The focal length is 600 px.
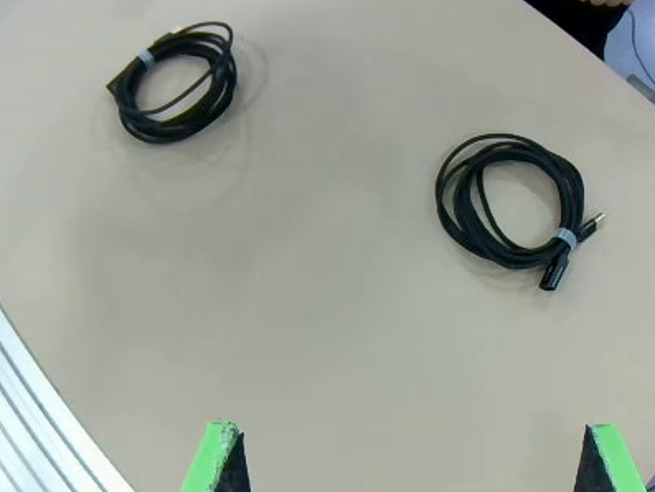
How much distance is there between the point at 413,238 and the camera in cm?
50.2

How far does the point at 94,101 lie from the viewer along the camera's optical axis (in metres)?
0.571

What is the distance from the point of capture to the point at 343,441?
449mm

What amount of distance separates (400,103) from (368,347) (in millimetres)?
231

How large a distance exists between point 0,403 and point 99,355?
0.818 feet

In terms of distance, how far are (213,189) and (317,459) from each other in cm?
25.0

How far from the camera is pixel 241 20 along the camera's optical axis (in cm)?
59.5

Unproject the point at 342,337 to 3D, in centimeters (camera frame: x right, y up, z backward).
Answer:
(1.1, -7.4, -47.7)

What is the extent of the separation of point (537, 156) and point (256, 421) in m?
0.333

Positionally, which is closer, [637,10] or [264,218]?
[264,218]

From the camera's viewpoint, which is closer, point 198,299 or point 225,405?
point 225,405

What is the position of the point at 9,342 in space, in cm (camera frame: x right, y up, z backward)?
(-38.3, -10.8, -63.8)

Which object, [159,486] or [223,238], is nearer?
[159,486]

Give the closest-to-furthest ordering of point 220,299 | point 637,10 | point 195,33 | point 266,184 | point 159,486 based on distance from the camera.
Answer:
1. point 159,486
2. point 220,299
3. point 266,184
4. point 195,33
5. point 637,10

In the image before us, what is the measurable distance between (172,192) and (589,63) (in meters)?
0.432

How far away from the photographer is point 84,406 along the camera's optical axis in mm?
468

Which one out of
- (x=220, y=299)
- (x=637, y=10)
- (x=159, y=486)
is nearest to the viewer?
(x=159, y=486)

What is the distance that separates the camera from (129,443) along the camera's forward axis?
17.96 inches

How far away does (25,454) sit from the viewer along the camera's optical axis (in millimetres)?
594

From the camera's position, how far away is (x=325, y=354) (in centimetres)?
47.3

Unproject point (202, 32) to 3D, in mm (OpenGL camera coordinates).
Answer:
(-134, 224, -593)

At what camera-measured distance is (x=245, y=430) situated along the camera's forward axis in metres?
0.456

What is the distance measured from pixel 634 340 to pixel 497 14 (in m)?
0.361
